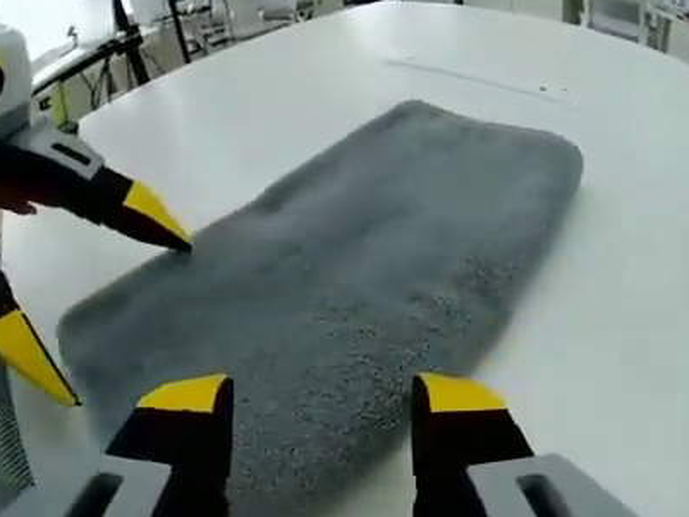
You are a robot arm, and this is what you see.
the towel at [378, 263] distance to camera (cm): 19.5
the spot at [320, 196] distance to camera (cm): 24.2
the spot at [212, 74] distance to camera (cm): 56.6
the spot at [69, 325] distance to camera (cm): 17.5
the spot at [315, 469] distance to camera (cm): 12.6
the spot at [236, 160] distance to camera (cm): 32.3
